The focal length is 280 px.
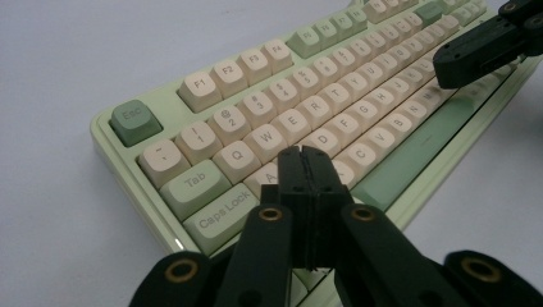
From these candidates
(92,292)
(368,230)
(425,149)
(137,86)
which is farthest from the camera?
(137,86)

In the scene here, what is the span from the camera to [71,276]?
0.408 feet

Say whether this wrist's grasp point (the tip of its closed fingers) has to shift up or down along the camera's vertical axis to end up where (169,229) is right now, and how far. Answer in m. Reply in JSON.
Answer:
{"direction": "down", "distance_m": 0.025}

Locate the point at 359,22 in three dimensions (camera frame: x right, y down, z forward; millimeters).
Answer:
(67, -101, 212)

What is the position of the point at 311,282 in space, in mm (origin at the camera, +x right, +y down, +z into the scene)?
(15, 48, 104)

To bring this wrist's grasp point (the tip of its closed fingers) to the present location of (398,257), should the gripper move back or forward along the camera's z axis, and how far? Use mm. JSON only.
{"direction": "back", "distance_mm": 59}

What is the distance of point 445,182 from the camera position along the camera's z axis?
180 millimetres

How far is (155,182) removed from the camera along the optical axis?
0.409ft

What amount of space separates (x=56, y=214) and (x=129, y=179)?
1.97 inches

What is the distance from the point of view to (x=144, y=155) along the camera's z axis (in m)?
0.12

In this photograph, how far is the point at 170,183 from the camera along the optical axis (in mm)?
121

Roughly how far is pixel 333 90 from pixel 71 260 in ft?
0.54

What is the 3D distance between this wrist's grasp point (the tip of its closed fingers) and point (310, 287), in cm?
4.5

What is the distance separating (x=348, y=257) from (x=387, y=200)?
8.0 cm

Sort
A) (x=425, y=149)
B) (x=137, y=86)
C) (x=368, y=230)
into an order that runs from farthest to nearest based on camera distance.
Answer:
(x=137, y=86) > (x=425, y=149) > (x=368, y=230)

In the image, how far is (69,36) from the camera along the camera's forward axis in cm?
21.7

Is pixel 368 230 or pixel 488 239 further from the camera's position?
pixel 488 239

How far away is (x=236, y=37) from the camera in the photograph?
0.794 feet

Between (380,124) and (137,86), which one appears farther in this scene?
(137,86)

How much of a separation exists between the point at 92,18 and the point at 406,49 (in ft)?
0.85

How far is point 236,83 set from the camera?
0.522 ft

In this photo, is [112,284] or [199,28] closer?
[112,284]

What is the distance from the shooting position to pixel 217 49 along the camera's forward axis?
0.753 ft

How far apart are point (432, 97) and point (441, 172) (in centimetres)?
5.4

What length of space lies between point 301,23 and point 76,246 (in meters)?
0.25

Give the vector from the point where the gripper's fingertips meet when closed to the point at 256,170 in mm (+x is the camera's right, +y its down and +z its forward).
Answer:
(-17, 1, 24)

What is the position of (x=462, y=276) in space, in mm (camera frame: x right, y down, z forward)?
(38, 24, 54)
